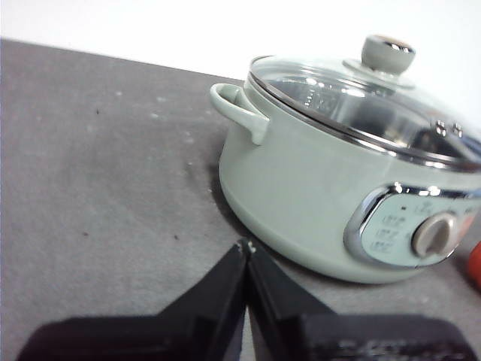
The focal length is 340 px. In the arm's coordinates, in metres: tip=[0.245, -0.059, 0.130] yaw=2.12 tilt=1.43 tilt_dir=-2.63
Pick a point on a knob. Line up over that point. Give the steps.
Knob: at (434, 237)
Spot straight below the gripper: below the picture
Gap right in the picture ≈ 0.154 m
Gap up in the picture ≈ 0.099 m
Picture right, in the arm's axes = (cos(yaw), sin(yaw)) = (cos(2.12), sin(2.12)) = (-0.522, 0.853)
Picture up, in the arm's axes = (-sin(yaw), cos(yaw)) = (-0.853, -0.522)
Move = gap right * picture right + gap up * picture up = 0.154 * (-0.522, 0.853) + 0.099 * (-0.853, -0.522) = (-0.165, 0.080) m
Target = tip + move = (0.245, -0.059) + (-0.165, 0.080) = (0.080, 0.021) m
Length of the move = sqrt((-0.165)^2 + 0.080^2) = 0.183 m
Lined up to begin with (within 0.02 m)? 0.183 >= 0.02, so no
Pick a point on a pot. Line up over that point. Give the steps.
Pot: at (348, 169)
Spot straight below the gripper: below the picture
Gap right in the picture ≈ 0.075 m
Gap up in the picture ≈ 0.111 m
Picture right, in the arm's axes = (cos(yaw), sin(yaw)) = (cos(2.12), sin(2.12)) = (-0.522, 0.853)
Picture up, in the arm's axes = (-sin(yaw), cos(yaw)) = (-0.853, -0.522)
Move = gap right * picture right + gap up * picture up = 0.075 * (-0.522, 0.853) + 0.111 * (-0.853, -0.522) = (-0.134, 0.006) m
Target = tip + move = (0.245, -0.059) + (-0.134, 0.006) = (0.111, -0.053) m
Length of the move = sqrt((-0.134)^2 + 0.006^2) = 0.134 m
Lined up to begin with (within 0.02 m)? 0.134 >= 0.02, so no
